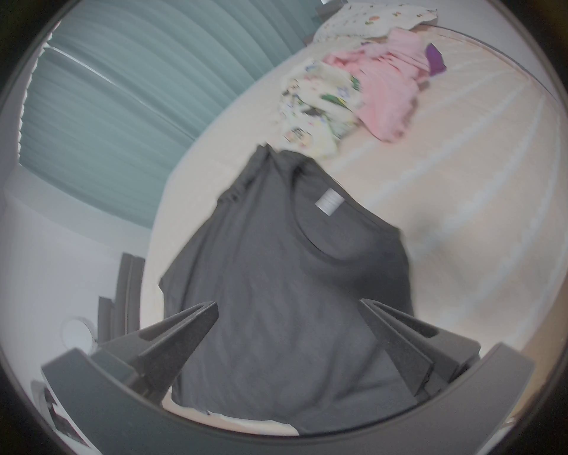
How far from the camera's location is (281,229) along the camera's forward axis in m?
0.233

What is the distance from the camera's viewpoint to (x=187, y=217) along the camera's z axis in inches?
19.04

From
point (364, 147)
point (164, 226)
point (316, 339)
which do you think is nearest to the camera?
point (316, 339)

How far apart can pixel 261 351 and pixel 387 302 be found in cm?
17.7

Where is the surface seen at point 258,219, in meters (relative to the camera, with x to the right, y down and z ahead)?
(-0.044, -0.015, 0.269)

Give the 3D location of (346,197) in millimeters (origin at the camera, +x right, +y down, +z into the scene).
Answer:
(83, -40, 191)

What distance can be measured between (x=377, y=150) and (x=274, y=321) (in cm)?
28.1

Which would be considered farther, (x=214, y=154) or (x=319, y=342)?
(x=214, y=154)

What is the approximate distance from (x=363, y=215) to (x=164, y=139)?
5.900 ft

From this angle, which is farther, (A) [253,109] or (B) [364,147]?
(A) [253,109]

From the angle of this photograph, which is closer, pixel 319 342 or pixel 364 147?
pixel 319 342

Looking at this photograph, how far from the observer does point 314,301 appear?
170mm

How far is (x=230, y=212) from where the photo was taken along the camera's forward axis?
324 mm

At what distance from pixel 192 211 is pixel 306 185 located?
42.5cm

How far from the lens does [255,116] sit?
0.464 m

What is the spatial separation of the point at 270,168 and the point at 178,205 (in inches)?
21.71

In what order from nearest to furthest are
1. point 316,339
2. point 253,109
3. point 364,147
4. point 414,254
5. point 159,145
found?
1. point 414,254
2. point 316,339
3. point 364,147
4. point 253,109
5. point 159,145

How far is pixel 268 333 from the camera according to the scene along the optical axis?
185 millimetres

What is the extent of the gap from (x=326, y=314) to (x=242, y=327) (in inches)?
5.42

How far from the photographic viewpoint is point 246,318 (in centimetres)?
21.3

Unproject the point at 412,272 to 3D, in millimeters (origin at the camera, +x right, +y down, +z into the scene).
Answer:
(133, 46, 125)

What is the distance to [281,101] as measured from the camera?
31.6 centimetres

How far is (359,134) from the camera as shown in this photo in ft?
0.697
